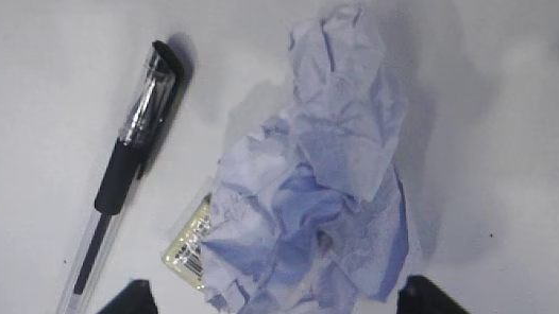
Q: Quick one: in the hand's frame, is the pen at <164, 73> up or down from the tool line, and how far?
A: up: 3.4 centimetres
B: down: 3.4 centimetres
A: A
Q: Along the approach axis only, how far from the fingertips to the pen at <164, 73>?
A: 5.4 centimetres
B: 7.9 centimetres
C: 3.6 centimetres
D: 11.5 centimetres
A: B
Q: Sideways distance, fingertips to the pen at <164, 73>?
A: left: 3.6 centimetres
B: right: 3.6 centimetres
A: A
